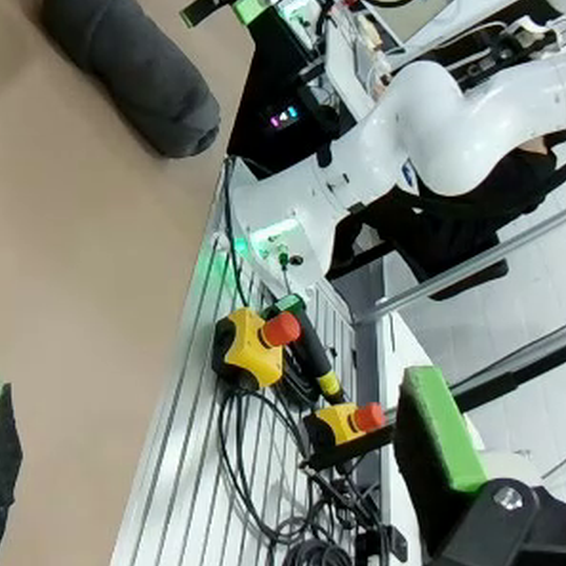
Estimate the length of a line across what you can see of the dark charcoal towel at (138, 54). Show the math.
Physical span ≈ 6.9 cm
Endpoints: (106, 85), (161, 33)
Apparent span = √((161 - 106)² + (85 - 33)²) = 76 px
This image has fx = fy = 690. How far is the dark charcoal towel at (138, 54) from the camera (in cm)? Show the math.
Depth = focal length · physical span / apparent span = 690 · 6.9 / 76 = 62.6 cm
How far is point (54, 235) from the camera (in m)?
0.480
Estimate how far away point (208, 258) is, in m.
0.957
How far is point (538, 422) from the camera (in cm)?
214.5
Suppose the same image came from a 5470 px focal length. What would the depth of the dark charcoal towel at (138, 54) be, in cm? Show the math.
Depth = focal length · physical span / apparent span = 5470 · 6.9 / 76 = 496.6 cm
